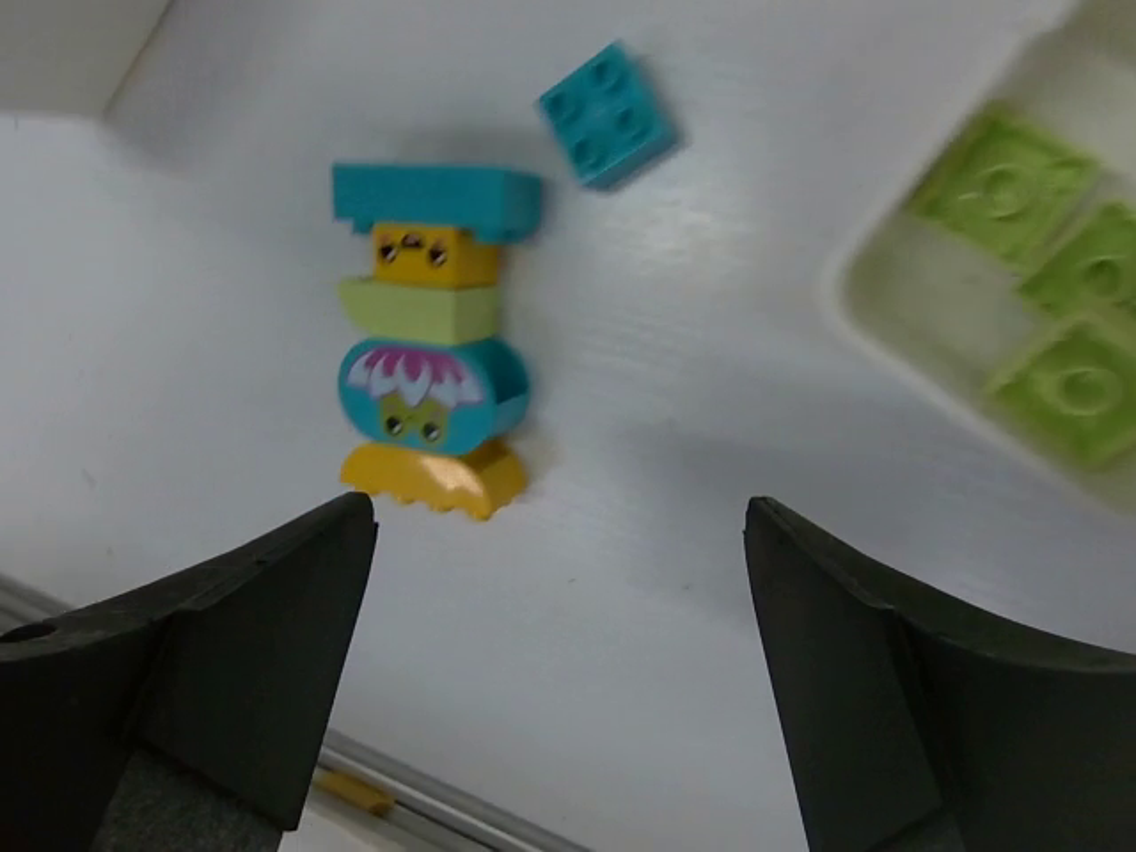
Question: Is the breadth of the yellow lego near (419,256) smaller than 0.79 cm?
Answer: no

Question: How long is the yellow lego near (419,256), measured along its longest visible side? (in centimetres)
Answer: 4.2

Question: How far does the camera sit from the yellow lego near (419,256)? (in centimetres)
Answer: 22.9

